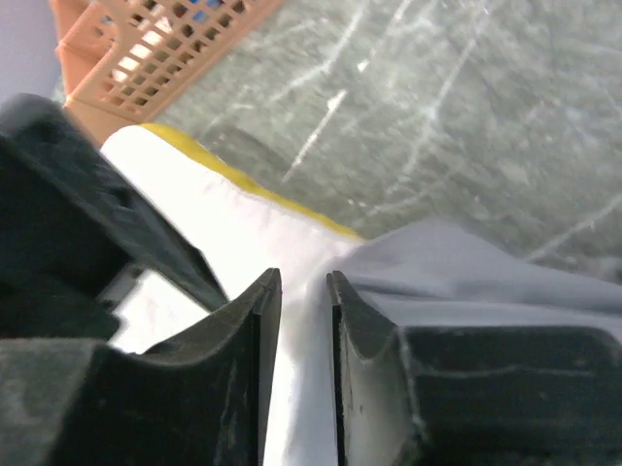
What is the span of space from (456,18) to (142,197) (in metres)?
0.263

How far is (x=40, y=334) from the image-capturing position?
0.160m

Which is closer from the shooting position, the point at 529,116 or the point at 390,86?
the point at 529,116

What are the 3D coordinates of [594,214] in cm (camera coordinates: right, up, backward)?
(16.6, 1.0, -22.8)

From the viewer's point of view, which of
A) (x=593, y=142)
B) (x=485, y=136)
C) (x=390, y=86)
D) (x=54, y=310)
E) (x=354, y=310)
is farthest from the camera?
(x=390, y=86)

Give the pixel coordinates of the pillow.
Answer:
[195,194]

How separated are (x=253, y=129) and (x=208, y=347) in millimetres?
332

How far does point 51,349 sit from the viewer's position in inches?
1.44

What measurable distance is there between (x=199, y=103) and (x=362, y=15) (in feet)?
0.668

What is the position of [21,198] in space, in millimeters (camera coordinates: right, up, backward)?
(-110, 12, -140)

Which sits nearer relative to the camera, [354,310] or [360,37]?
[354,310]

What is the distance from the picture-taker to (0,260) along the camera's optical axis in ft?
0.464

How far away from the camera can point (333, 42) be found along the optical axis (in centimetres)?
34.2

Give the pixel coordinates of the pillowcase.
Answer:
[466,282]

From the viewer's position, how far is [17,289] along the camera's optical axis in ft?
0.489

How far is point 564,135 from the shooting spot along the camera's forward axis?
240mm

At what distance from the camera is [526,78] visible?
10.06 inches

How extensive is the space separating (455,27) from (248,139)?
0.685 feet

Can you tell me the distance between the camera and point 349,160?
1.052 feet
